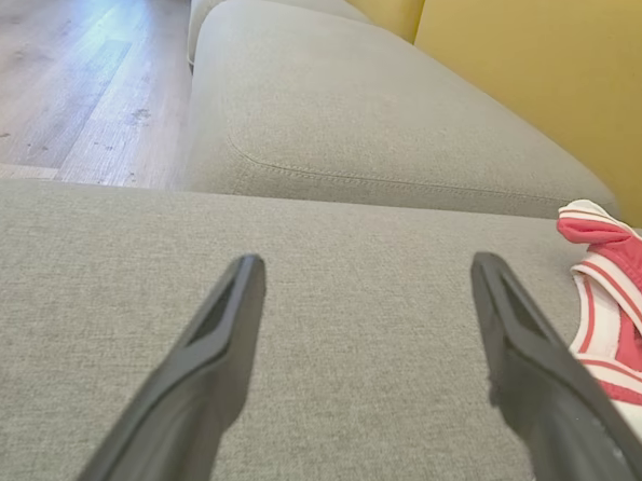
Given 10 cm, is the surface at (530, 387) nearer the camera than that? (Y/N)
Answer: Y
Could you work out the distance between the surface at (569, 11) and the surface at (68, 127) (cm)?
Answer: Close to 115.2 cm.
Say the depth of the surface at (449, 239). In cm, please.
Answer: The surface at (449, 239) sits about 37.4 cm away.
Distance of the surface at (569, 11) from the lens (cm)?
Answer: Depth: 89.4 cm.
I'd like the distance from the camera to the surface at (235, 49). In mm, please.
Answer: Around 906 mm.
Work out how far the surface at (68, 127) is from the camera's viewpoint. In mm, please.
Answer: Close to 1329 mm.
